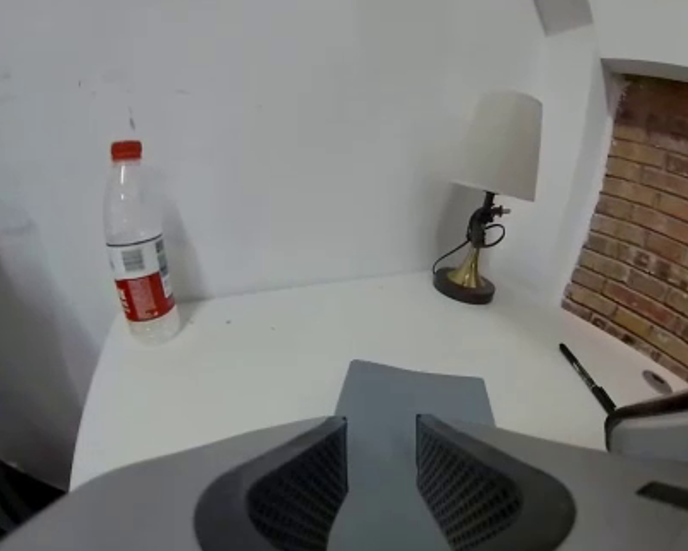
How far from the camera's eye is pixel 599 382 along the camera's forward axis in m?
0.250

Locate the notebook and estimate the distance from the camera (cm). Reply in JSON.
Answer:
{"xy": [411, 402], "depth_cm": 23.6}

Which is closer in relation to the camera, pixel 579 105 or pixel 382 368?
pixel 382 368

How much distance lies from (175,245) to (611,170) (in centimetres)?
108.3

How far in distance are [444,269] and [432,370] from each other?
0.303m

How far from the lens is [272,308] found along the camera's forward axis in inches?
15.34

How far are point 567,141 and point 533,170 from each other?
325mm

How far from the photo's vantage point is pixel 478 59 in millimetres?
414

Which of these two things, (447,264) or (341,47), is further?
(447,264)

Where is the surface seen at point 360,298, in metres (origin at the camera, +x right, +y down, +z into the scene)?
(0.027, 0.040, 0.440)

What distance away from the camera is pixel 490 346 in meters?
0.333

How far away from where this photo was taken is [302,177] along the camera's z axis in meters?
0.393

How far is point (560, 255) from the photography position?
0.595 m

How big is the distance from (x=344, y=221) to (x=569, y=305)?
2.619ft

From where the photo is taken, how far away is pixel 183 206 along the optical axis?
33.7cm

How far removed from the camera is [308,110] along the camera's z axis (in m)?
0.353

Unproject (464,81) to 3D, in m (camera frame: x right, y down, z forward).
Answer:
(0.237, -0.410, 0.427)

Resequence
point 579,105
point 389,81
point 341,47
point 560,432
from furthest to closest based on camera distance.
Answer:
point 579,105 > point 389,81 > point 341,47 > point 560,432
